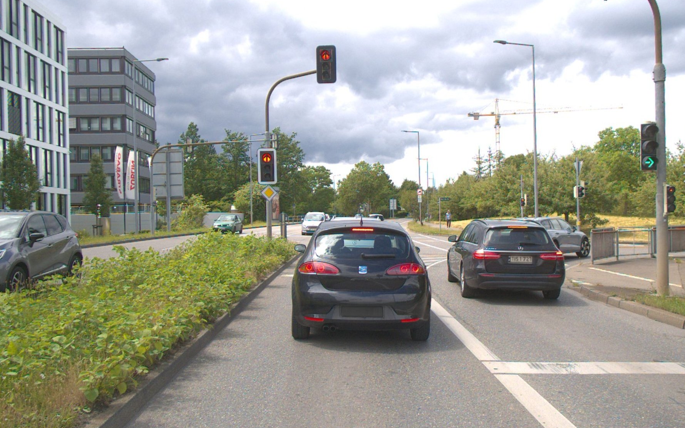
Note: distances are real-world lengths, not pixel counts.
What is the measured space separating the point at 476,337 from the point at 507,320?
5.09ft

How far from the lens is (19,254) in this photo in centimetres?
1087

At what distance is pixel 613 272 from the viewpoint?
54.7 feet

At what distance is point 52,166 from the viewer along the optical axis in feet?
177

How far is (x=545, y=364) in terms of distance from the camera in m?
6.44

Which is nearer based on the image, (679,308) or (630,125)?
(679,308)

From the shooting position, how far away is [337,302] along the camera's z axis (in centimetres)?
705

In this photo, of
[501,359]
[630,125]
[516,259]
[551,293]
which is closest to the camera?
[501,359]

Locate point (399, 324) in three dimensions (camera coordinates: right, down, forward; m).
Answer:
(0.65, 1.22, 7.16)

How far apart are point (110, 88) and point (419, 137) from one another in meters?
37.3

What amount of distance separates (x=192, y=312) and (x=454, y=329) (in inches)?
149

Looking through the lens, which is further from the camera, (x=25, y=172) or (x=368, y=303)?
(x=25, y=172)

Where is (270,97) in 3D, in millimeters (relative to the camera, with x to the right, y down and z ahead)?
(-2421, -3755, 21098)

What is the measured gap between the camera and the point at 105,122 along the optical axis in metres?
75.2

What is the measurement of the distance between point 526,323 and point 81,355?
614cm

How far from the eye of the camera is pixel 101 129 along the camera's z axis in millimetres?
74992

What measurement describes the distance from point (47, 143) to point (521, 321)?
170 feet

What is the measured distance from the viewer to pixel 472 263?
11.3 metres

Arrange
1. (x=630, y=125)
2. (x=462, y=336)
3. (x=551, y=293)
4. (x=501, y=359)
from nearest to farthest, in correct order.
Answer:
(x=501, y=359) → (x=462, y=336) → (x=551, y=293) → (x=630, y=125)

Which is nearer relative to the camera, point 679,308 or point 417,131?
point 679,308

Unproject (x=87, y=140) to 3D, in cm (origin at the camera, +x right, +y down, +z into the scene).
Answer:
(-3045, -838, 7477)

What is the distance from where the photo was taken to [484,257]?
10.9 m

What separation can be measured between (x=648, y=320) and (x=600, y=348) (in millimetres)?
2593
